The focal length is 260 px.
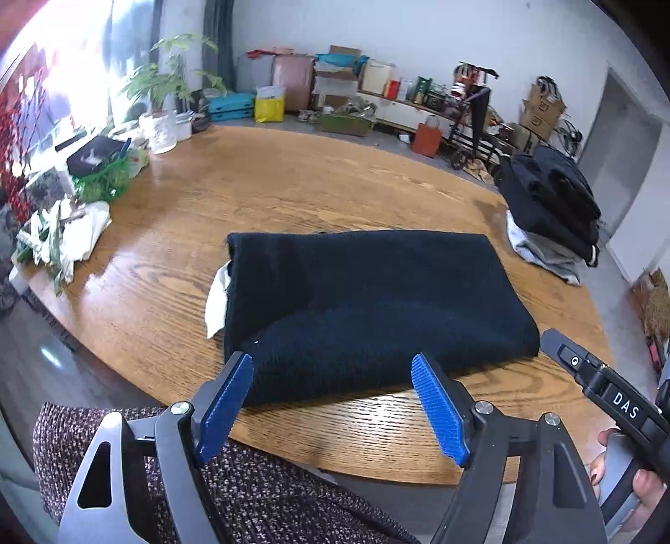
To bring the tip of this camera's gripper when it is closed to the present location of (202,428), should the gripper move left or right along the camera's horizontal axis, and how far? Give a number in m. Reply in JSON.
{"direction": "left", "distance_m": 0.038}

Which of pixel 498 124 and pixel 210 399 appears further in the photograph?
pixel 498 124

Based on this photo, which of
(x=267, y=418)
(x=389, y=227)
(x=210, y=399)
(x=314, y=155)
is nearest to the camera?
(x=210, y=399)

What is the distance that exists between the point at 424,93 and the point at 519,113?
1.150 m

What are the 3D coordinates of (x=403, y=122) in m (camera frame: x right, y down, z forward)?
(0.634, -1.429, 1.864)

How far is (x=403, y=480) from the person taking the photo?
0.154 m

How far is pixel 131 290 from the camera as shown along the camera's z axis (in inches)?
9.19

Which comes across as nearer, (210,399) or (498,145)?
(210,399)

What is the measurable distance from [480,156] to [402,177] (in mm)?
1852

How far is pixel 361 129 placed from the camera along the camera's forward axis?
176.6cm

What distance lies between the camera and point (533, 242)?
1.168ft

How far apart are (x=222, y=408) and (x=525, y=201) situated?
494 mm

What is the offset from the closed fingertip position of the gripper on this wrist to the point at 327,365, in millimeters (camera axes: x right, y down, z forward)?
(-3, 29, 64)

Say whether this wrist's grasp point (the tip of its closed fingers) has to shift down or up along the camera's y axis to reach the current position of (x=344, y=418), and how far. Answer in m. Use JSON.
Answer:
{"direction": "down", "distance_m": 0.074}

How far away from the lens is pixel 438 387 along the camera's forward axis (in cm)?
8.3

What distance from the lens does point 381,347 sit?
209 millimetres

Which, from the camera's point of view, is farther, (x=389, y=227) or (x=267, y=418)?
(x=389, y=227)

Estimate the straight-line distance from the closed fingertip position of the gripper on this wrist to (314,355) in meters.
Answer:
0.070

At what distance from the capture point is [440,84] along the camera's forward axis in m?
1.651

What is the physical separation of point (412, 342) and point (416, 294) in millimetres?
58

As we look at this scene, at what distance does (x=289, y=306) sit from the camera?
0.724 feet

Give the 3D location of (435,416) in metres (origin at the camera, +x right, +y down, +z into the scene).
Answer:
(0.039, 0.050, 0.082)

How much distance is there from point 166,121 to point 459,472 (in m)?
0.857

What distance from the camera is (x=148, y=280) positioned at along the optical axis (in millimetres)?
247

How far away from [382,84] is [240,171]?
2.038 metres

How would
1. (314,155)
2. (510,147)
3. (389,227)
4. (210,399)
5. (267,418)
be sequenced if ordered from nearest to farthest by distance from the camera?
(210,399), (267,418), (389,227), (314,155), (510,147)

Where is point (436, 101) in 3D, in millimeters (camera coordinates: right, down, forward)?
(913, -1595, 1676)
